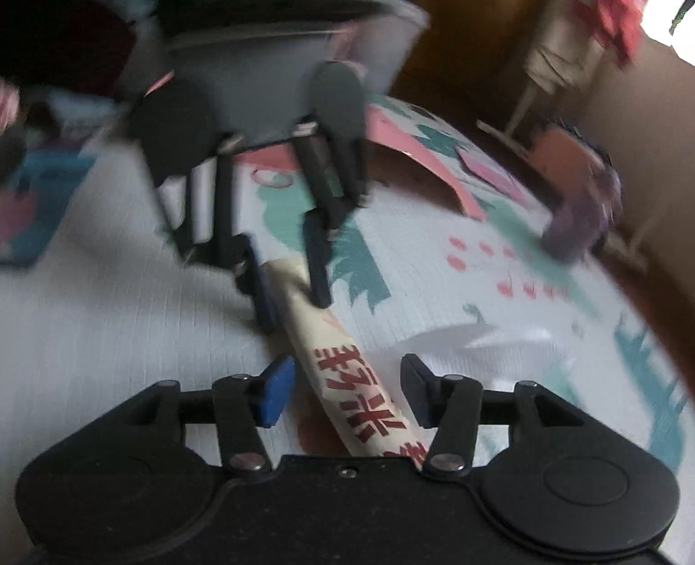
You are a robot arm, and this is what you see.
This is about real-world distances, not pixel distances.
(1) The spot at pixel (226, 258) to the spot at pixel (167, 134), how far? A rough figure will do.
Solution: 6 cm or so.
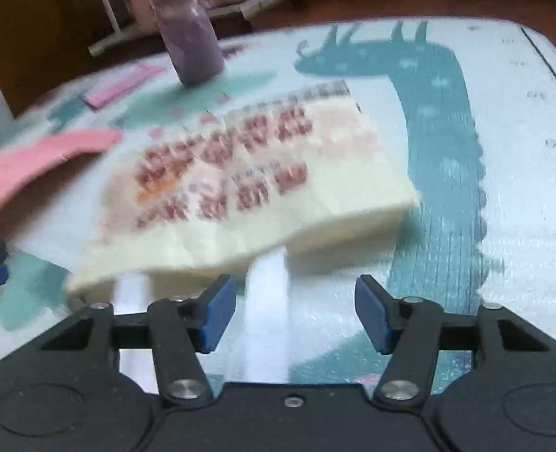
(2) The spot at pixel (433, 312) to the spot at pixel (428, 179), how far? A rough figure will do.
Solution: 20 cm or so.
